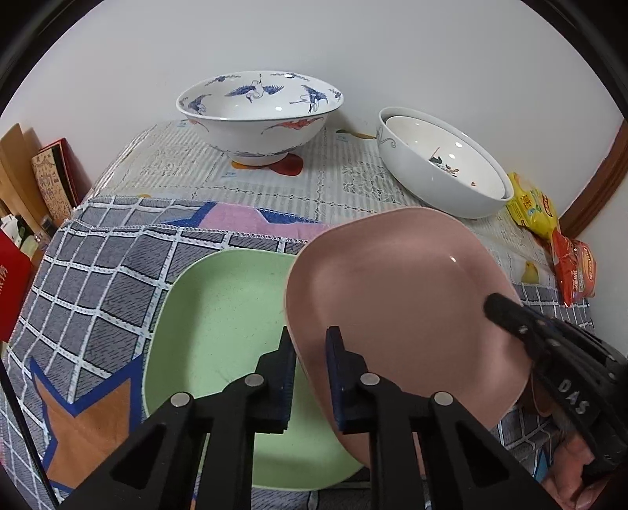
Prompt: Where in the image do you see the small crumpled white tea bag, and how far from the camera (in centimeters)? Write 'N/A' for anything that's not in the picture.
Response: N/A

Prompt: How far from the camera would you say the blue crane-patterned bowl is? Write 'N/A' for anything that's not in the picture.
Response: 27.0cm

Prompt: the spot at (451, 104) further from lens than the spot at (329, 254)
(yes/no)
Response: Yes

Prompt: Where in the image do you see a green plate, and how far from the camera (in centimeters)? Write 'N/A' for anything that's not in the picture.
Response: (219, 325), 15.1cm

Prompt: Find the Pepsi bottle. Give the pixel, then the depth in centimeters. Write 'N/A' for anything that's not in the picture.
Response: N/A

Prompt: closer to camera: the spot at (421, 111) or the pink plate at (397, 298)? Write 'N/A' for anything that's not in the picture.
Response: The pink plate at (397, 298)

